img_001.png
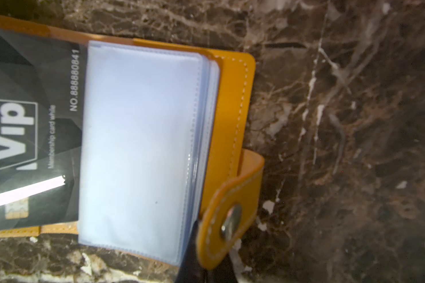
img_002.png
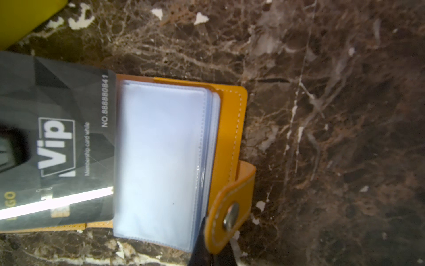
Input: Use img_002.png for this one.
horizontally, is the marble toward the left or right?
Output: right
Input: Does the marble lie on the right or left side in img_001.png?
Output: right
